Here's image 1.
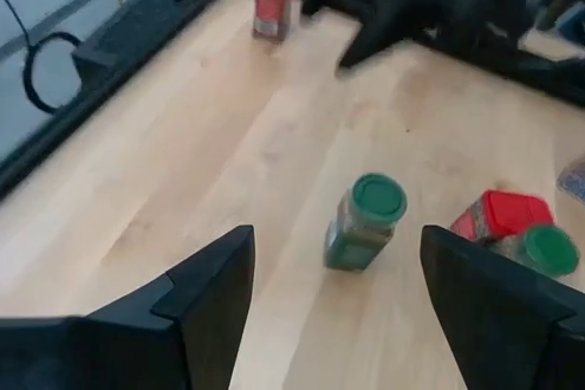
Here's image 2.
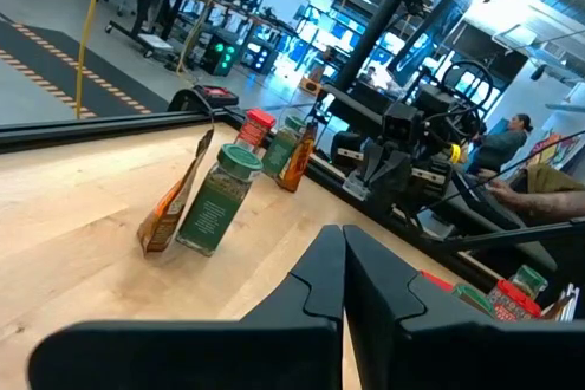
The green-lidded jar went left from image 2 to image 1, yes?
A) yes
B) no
B)
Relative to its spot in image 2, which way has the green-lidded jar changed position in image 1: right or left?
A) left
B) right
B)
